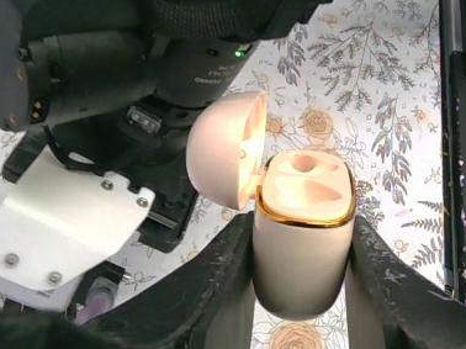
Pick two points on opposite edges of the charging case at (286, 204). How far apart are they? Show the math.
Physical size ≈ 5.2 cm
Edges: (225, 96), (338, 294)
Size in the image = sqrt((338 - 225)^2 + (294 - 96)^2) = 228 px
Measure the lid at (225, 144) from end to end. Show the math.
Physical size ≈ 2.5 cm
Edges: (217, 202), (233, 93)
Size in the image = sqrt((233 - 217)^2 + (202 - 93)^2) = 110 px
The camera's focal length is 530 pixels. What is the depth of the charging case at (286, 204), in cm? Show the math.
Depth = focal length * physical size / size in the image = 530 * 5.2 / 228 = 12.1 cm
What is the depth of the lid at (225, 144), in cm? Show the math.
Depth = focal length * physical size / size in the image = 530 * 2.5 / 110 = 12.0 cm
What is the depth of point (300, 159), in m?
0.120
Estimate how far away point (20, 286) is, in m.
0.245
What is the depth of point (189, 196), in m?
0.302
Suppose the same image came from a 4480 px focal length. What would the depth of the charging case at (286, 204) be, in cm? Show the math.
Depth = focal length * physical size / size in the image = 4480 * 5.2 / 228 = 102.2 cm
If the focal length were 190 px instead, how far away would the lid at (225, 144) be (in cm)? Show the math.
Depth = focal length * physical size / size in the image = 190 * 2.5 / 110 = 4.3 cm
